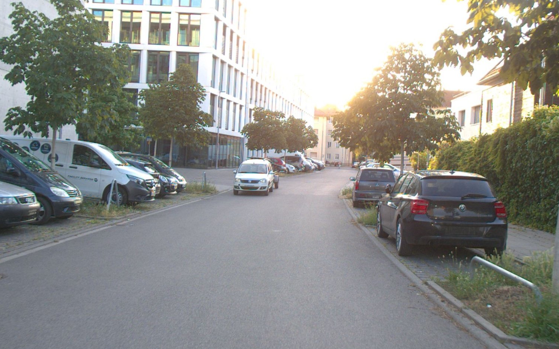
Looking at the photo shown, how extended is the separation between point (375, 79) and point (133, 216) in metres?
7.43

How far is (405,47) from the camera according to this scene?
16.3 meters

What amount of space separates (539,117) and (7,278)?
13.1 metres

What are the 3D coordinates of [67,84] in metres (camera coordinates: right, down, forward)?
(-5.27, -2.13, 14.91)

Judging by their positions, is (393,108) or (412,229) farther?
(393,108)

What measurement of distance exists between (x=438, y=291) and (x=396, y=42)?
10.0 meters

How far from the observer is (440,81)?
16.9 meters

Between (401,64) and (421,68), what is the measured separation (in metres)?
0.66

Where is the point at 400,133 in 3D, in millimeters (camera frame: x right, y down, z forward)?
(3215, -1033, 16006)

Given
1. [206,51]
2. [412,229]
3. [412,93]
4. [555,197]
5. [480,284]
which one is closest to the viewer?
[480,284]

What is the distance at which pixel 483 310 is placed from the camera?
6.31 m

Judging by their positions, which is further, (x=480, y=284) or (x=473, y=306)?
(x=480, y=284)

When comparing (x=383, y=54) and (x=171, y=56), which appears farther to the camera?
(x=171, y=56)

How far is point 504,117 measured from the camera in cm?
2933

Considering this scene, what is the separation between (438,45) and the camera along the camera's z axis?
7.00 meters

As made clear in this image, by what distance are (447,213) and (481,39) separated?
3374 millimetres

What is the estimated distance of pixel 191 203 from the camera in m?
23.2

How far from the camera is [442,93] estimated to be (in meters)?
16.0

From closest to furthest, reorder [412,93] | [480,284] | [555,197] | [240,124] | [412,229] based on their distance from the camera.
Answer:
1. [480,284]
2. [412,229]
3. [555,197]
4. [412,93]
5. [240,124]

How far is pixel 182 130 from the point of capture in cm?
2794

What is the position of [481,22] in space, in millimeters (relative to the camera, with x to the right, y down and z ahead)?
(1992, -1432, 5897)

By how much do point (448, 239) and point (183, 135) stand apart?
2005cm

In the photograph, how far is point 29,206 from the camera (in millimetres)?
11526
